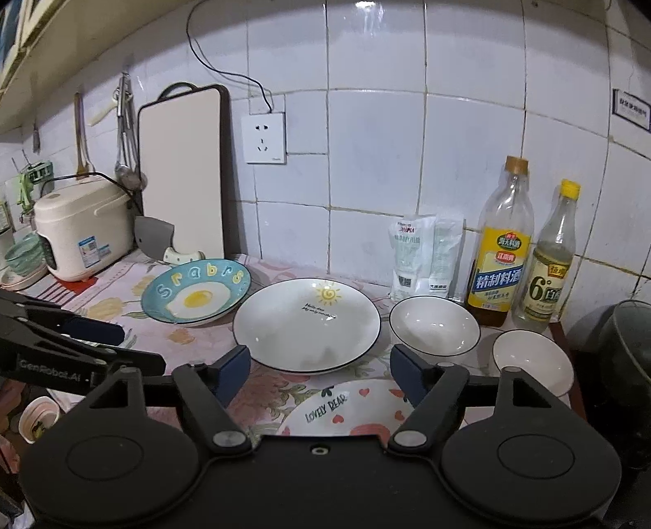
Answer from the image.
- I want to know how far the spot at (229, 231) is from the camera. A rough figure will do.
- 0.63 metres.
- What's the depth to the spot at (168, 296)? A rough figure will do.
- 0.50 metres.
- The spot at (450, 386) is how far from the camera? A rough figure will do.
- 0.08 metres.
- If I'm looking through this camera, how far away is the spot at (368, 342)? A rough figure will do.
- 0.38 metres.
